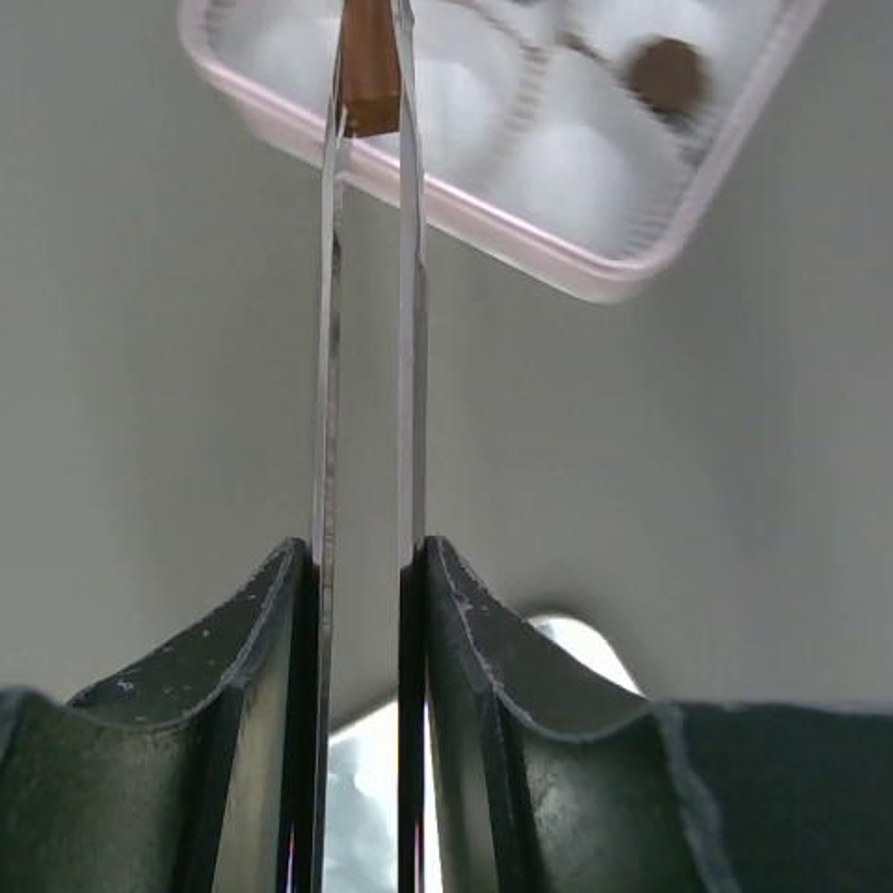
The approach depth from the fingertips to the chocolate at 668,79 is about 184 millimetres.
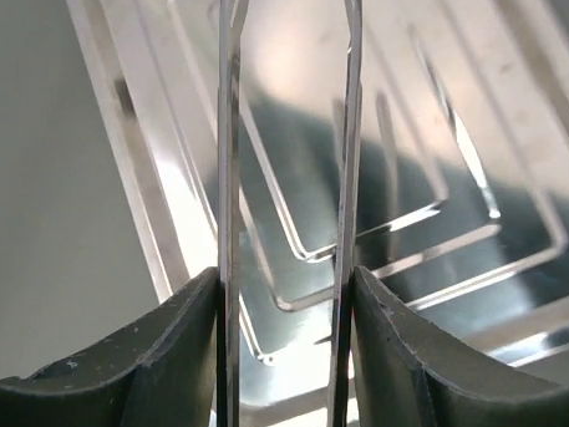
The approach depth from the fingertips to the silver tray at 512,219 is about 78 millimetres.
